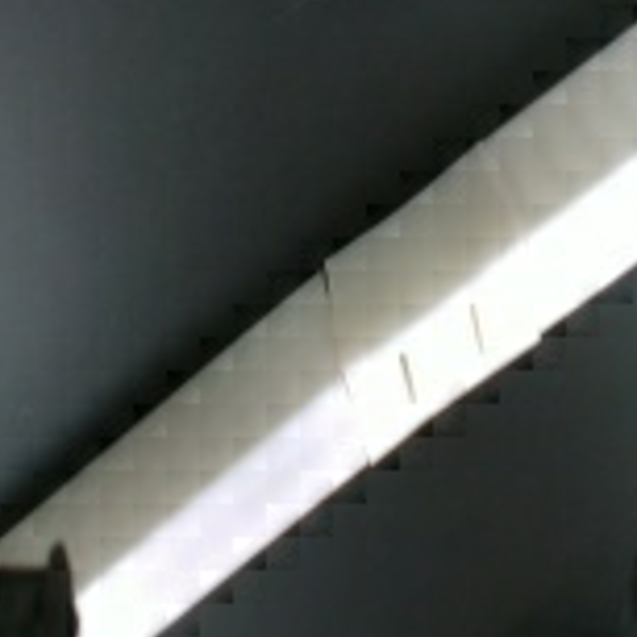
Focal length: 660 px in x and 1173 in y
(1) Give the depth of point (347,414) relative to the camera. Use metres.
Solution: About 0.181 metres.
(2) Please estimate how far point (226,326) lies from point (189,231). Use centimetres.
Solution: Roughly 2.2 centimetres.
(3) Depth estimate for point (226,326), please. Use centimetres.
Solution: 20.2 centimetres.
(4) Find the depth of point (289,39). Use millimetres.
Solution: Its depth is about 175 millimetres.
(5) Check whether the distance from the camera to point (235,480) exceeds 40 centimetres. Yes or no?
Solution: No.
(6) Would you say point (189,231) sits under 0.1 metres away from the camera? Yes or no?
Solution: No.
